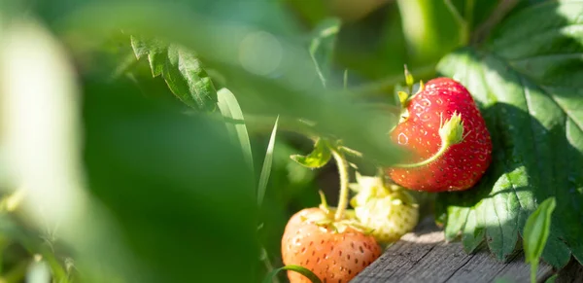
For my lab report, what is the width of the ripe red strawberry at (430, 139) in metres?
0.029
The unripe white strawberry at (384, 208) is how far from the green leaf at (266, 165) in metres?
0.050
Give me the width of the unripe white strawberry at (384, 208), please. Measure in metres.
0.015
What is the maximum extent of the green leaf at (266, 165) in metres?
0.024
